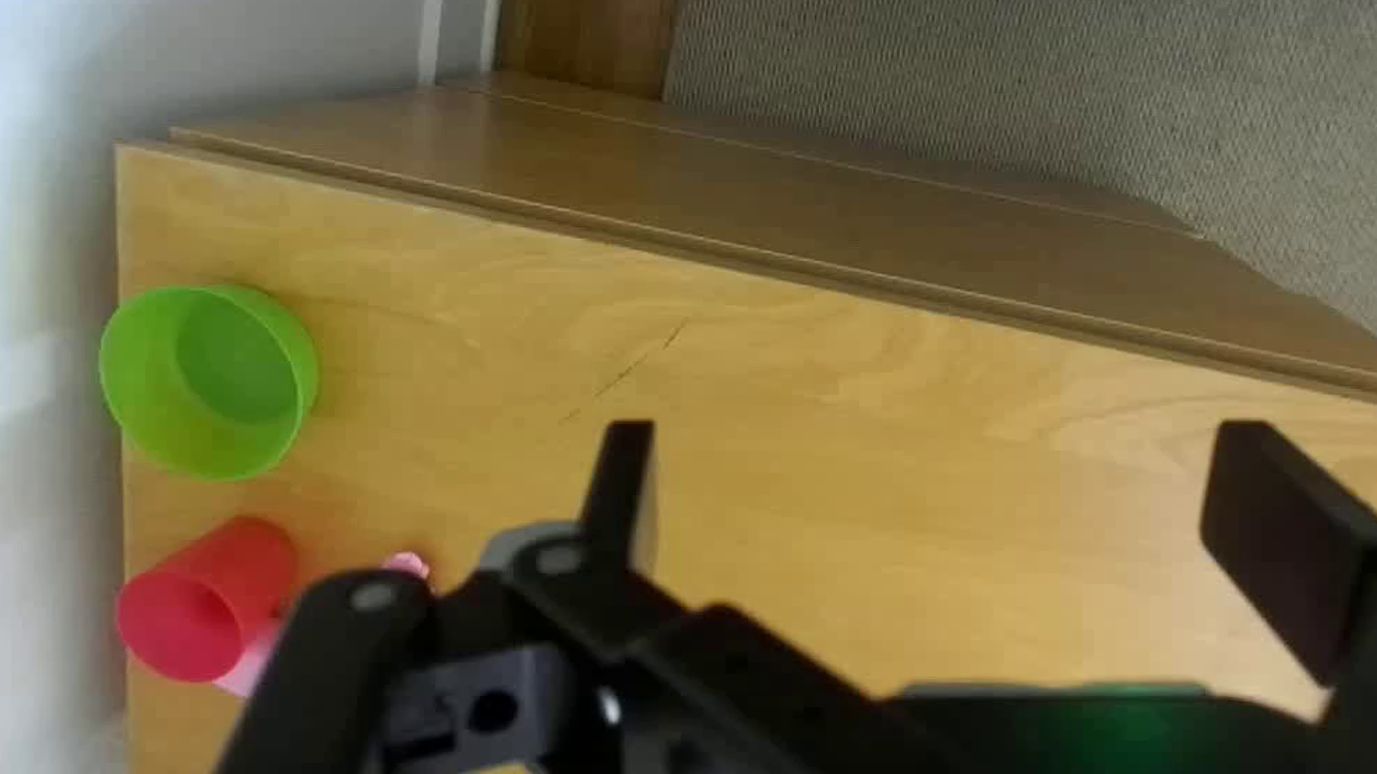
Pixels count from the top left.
(1) The green bowl near (209, 381): how wide?
A. 3.3 inches B. 2.2 inches C. 1.5 inches D. 5.0 inches
Solution: D
(2) Could you estimate how far the green bowl near (209, 381) is from the camera?
A. 53.2 inches B. 112.3 inches C. 25.2 inches
Solution: C
(3) Estimate the real-world distance between the red cup near (209, 597) and the green bowl near (209, 381).
A. 5.3 inches B. 1.5 inches C. 2.8 inches
Solution: A
(4) Find the depth of the red cup near (209, 597).
A. 12.7 inches B. 24.9 inches
Solution: B
